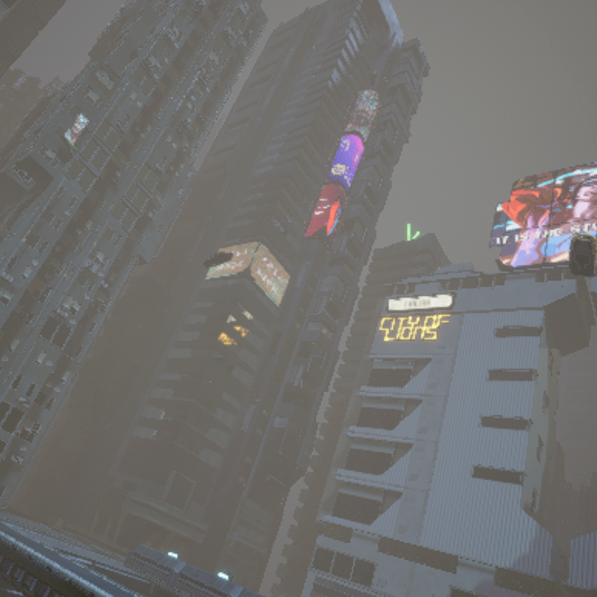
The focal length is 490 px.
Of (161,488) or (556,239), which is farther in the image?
(556,239)

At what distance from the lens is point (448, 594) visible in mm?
48511

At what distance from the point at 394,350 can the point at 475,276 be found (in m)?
14.6

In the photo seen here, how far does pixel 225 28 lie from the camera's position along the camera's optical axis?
68.3 metres

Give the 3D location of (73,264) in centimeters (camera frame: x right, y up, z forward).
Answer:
(-2318, 340, 4851)

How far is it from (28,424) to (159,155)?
109ft

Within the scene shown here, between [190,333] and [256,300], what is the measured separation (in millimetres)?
10674

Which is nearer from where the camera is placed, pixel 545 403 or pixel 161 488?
pixel 161 488

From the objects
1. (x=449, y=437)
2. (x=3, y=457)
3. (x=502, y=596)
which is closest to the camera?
(x=3, y=457)

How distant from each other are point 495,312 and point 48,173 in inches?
2152

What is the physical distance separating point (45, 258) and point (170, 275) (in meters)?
30.0

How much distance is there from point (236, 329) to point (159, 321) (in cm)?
1135

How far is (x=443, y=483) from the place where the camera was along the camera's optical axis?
55.6 m

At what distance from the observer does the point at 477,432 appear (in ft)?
188

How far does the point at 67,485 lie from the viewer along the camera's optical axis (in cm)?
5648

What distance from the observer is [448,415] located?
60407mm

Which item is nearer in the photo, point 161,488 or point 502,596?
point 502,596

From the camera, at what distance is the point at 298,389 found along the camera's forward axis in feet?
223

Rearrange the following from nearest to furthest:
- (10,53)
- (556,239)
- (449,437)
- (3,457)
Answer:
(3,457)
(10,53)
(449,437)
(556,239)

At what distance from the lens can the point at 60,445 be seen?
206 feet

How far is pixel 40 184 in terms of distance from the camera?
4954cm

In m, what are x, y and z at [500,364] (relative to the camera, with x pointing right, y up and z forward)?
(23.40, -8.17, 61.25)

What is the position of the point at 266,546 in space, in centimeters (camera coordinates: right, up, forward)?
(-455, -3373, 6398)
